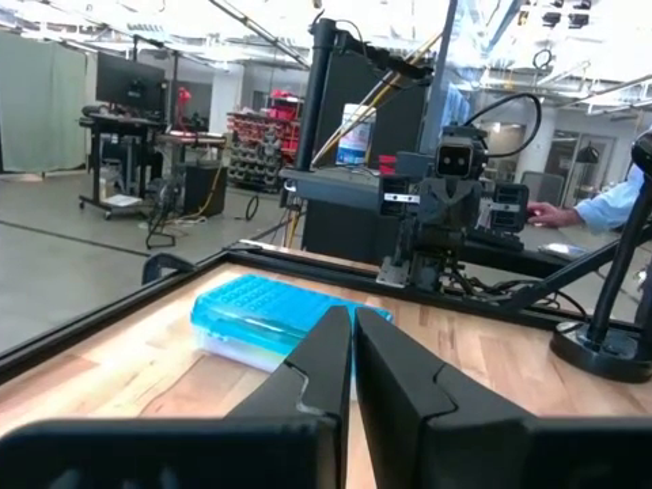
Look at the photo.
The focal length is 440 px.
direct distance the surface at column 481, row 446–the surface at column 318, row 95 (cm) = 123.6
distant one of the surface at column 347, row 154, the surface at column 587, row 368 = surface at column 347, row 154
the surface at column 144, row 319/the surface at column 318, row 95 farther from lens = surface at column 318, row 95
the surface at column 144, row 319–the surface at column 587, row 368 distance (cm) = 58.4
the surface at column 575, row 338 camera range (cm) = 62.2
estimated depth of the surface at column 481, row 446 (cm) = 4.3
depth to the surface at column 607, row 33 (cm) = 421.8
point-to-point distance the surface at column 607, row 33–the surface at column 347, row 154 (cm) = 413.4
